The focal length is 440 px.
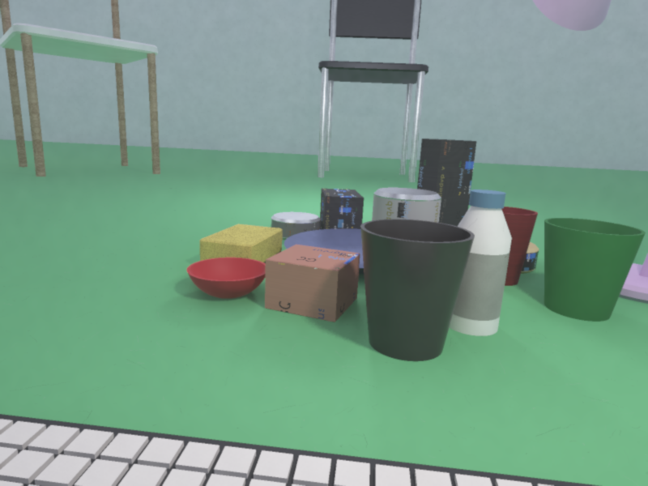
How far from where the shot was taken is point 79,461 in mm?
208

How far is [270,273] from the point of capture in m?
0.43

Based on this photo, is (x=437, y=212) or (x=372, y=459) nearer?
(x=372, y=459)

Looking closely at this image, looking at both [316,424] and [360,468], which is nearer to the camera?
[360,468]

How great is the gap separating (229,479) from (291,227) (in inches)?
21.11

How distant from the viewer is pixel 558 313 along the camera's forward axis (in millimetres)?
464

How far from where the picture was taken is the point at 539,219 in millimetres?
1046

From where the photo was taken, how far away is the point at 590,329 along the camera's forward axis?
429 mm

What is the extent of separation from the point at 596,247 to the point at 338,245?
36.0cm

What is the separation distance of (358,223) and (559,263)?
1.151 ft

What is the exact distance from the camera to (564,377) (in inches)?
13.30

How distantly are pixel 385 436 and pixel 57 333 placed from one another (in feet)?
0.94

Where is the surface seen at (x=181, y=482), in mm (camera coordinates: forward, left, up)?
(198, 65, -108)

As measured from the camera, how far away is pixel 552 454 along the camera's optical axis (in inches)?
9.92

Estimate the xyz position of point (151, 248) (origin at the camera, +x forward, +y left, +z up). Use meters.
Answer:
(0.645, 0.253, -0.008)

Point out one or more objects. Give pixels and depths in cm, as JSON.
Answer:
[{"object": "box", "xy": [312, 282], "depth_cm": 41.7}, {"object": "cup", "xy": [412, 284], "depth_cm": 32.7}]

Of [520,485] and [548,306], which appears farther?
[548,306]

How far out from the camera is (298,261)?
1.404 ft
